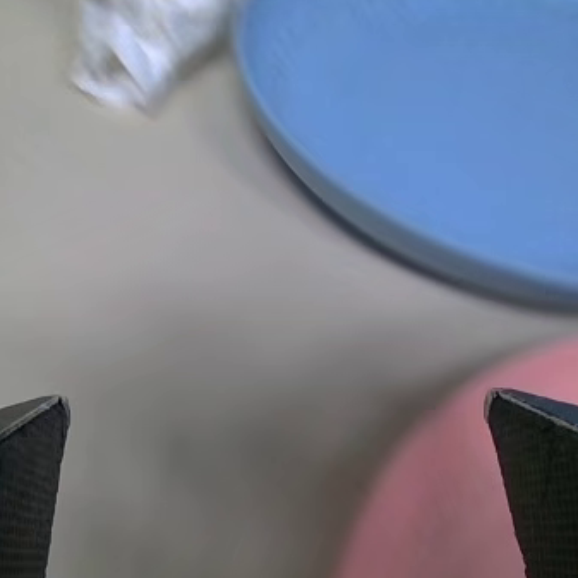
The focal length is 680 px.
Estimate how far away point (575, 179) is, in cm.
22.2
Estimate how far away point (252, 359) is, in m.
0.175
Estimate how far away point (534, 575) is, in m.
0.087
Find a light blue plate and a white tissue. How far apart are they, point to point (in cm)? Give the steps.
Light blue plate: at (546, 134), depth ≈ 23.4 cm
White tissue: at (150, 23), depth ≈ 21.7 cm
Difference in the image plane ≈ 13.9 cm
Depth difference = 23.4 - 21.7 = 1.7 cm
Distance = √(difference in the image plane² + depth difference²) = √(13.9² + 1.7²) = 14.0 cm
